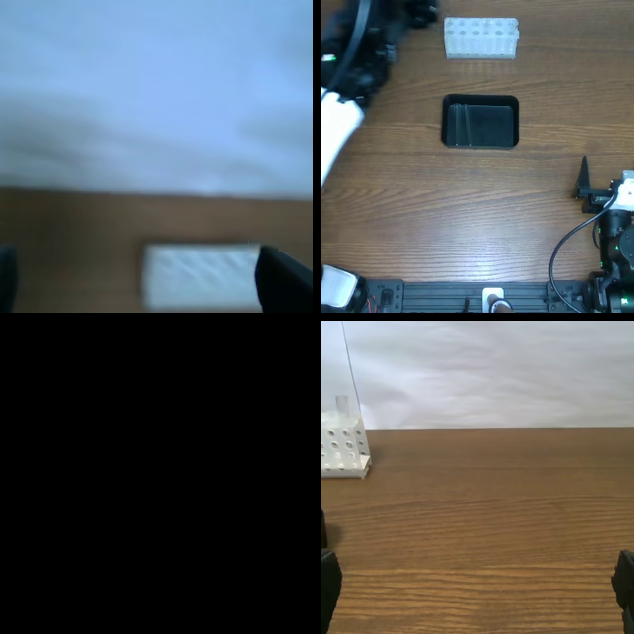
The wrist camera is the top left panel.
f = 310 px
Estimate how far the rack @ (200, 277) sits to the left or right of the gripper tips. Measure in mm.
74 millimeters right.
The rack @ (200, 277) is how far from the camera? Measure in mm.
About 383 millimeters.
